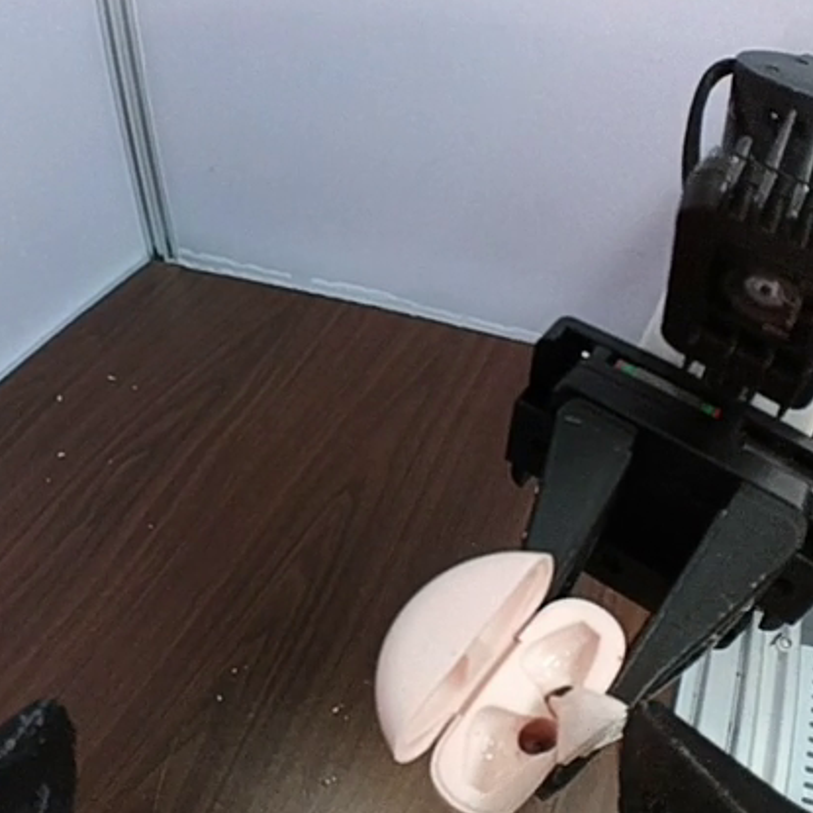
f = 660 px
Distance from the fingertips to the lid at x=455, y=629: 1.1 inches.
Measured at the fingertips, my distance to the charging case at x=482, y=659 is 1.3 inches.
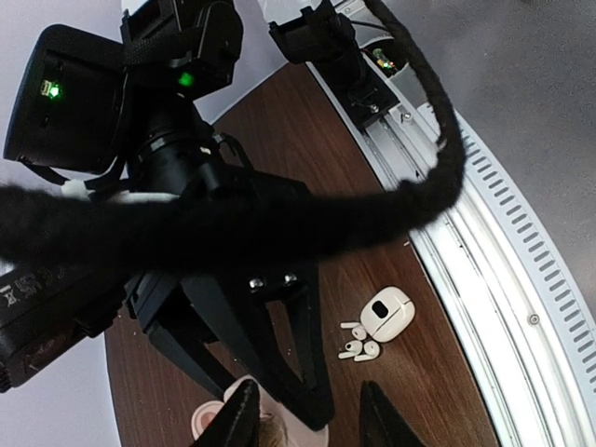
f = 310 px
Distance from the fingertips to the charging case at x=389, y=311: 8.5 inches.
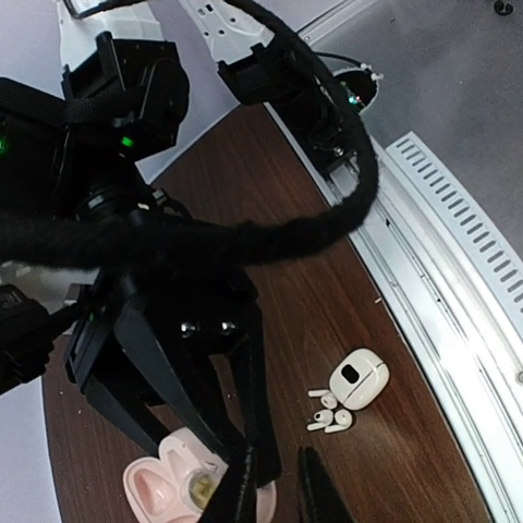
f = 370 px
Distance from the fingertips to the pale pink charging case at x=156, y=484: 2.2 inches.
